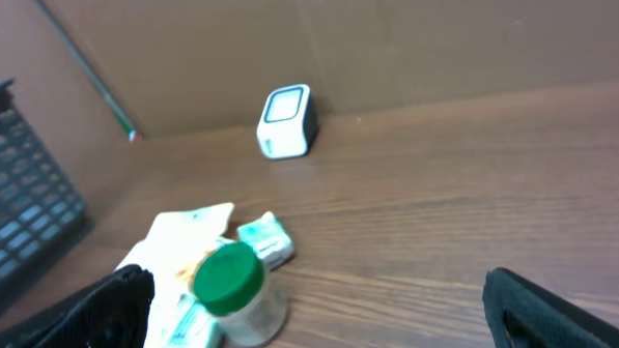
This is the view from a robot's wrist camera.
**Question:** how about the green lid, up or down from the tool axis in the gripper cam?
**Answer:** Down

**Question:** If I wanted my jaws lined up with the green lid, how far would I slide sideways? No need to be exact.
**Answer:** Left by 9 centimetres

